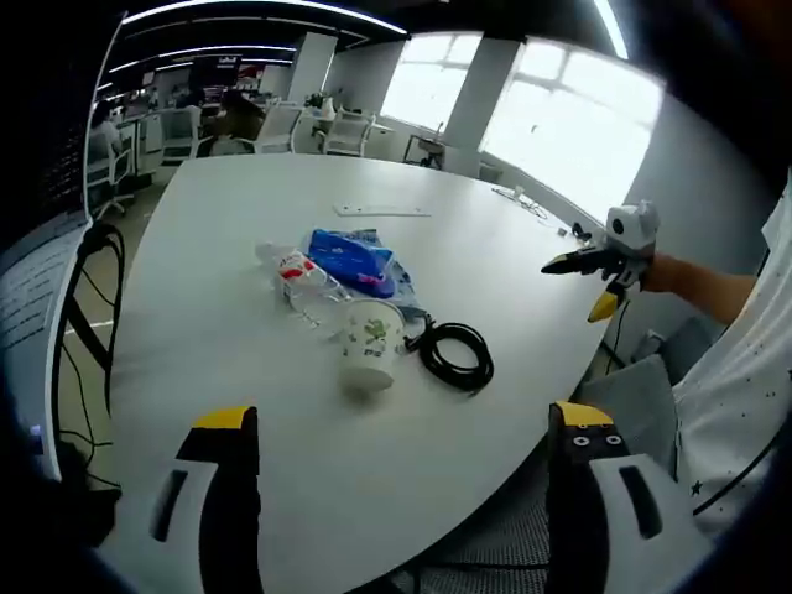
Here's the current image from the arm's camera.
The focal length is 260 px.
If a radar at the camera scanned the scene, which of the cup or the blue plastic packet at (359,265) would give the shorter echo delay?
the cup
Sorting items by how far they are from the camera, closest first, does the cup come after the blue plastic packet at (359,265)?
no
